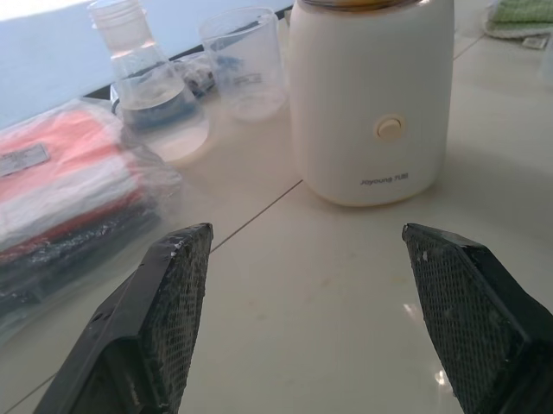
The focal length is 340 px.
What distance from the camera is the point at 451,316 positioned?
0.251 ft

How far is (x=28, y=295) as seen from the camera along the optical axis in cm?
27.8

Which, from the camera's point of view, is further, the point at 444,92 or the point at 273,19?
the point at 273,19

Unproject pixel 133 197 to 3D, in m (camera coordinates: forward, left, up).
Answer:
(0.298, 0.124, 0.010)

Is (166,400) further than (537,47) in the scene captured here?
No

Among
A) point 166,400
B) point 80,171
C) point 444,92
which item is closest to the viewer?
point 166,400

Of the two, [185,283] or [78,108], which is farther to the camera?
[78,108]

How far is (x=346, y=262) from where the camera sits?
0.270 meters

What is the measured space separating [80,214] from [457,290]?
0.288 meters

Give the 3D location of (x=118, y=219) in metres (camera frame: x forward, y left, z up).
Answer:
(0.301, 0.139, -0.009)

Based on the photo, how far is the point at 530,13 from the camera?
0.477 m

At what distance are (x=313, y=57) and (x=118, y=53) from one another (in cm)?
20.4

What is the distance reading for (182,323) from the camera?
74 mm

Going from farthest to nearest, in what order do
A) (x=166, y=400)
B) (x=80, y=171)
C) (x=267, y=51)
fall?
(x=267, y=51) → (x=80, y=171) → (x=166, y=400)

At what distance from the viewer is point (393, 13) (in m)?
0.210

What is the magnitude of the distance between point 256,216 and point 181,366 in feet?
0.844

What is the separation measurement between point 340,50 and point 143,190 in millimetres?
199

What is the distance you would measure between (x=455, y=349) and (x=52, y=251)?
304mm

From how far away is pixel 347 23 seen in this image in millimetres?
219

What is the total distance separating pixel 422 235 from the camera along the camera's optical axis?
0.306 feet

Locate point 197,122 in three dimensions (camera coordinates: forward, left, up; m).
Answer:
(0.402, 0.092, 0.102)

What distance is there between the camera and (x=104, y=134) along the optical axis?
14.48 inches

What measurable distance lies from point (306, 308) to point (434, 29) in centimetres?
20.7
